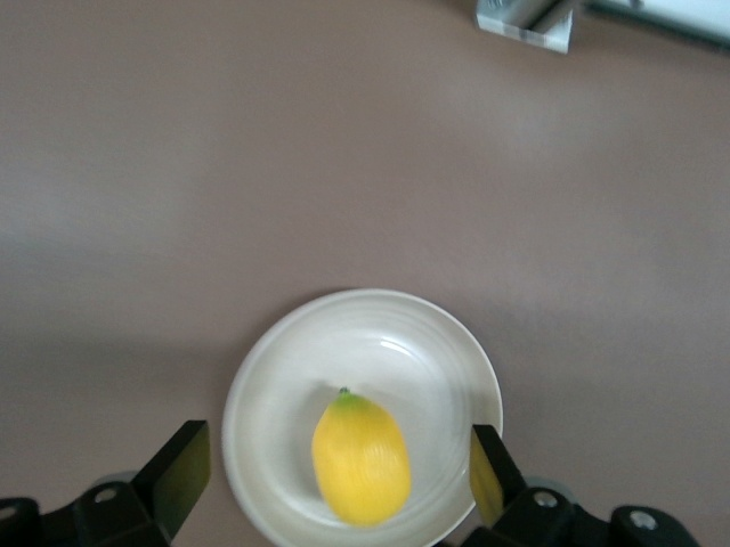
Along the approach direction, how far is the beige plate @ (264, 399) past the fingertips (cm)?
13.9 centimetres
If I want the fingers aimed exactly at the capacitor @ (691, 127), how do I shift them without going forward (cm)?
no capacitor in this image
